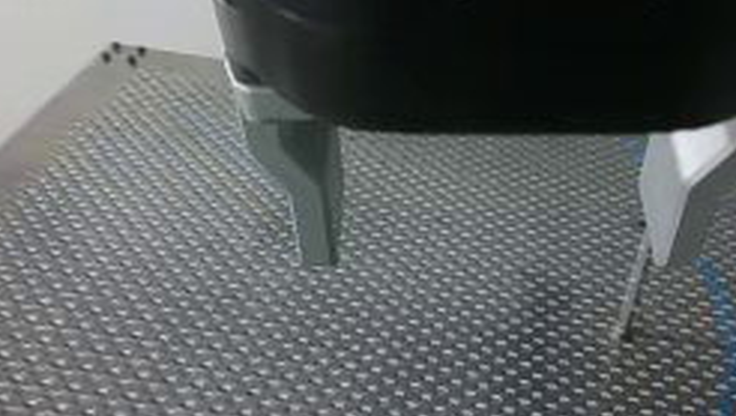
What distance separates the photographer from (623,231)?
85.2 centimetres

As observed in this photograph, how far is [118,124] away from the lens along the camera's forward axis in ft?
3.133

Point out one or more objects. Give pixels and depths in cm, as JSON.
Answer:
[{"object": "thin post", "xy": [629, 300], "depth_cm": 70.5}]

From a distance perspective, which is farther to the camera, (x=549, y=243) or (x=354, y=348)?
(x=549, y=243)

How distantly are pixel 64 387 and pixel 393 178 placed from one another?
15.01 inches

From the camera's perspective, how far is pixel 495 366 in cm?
68.6

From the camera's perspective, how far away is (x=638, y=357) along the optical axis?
0.704 m

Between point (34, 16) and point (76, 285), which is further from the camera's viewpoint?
point (34, 16)

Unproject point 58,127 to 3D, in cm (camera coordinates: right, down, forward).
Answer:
(-31.0, -8.1, 93.9)

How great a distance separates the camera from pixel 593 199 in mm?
897

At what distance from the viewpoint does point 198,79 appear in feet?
3.449

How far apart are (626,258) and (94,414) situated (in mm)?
469

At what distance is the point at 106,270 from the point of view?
75.4 centimetres

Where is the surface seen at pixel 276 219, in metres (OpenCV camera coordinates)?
(-0.082, 0.011, 0.830)

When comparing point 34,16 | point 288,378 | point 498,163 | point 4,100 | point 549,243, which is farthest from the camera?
point 4,100

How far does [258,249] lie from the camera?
79.1 centimetres

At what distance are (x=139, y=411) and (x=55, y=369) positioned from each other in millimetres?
75

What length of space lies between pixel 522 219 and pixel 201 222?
0.971ft
